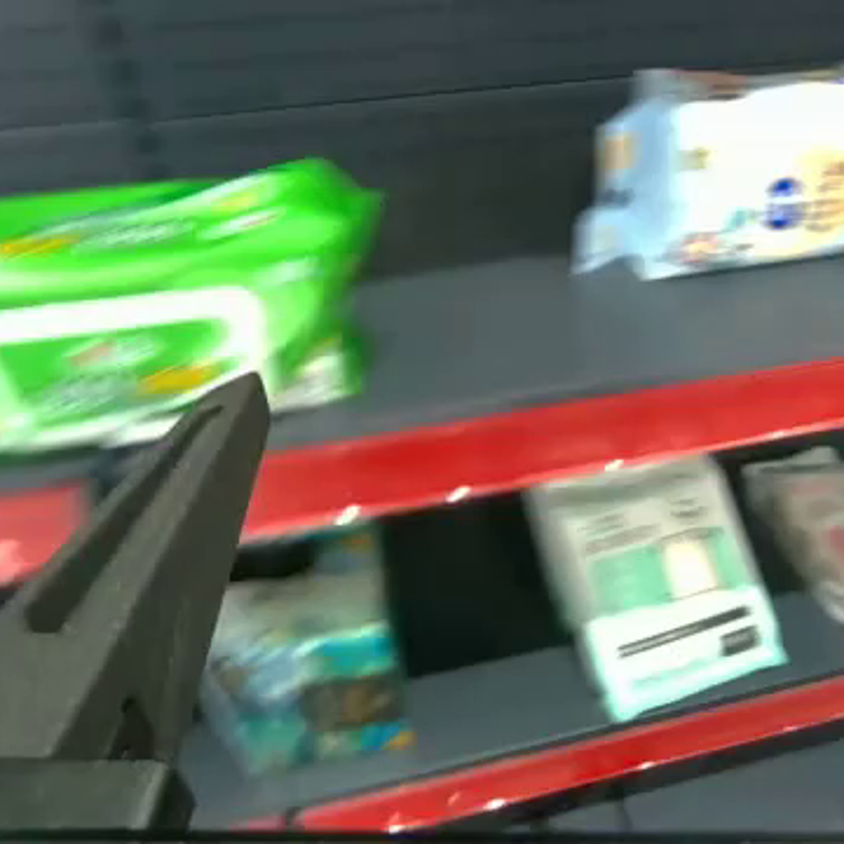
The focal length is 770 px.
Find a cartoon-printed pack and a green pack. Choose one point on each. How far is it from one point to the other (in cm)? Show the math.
Cartoon-printed pack: pixel (763, 167), depth ≈ 44.0 cm
Green pack: pixel (45, 315), depth ≈ 30.2 cm
Difference across the image ≈ 34.6 cm
Depth difference = 44.0 − 30.2 = 13.8 cm
Total distance = √(difference across the image² + depth difference²) = √(34.6² + 13.8²) = 37.3 cm
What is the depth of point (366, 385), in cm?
39.9
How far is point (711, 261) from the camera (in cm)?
46.6
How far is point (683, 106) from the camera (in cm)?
41.3
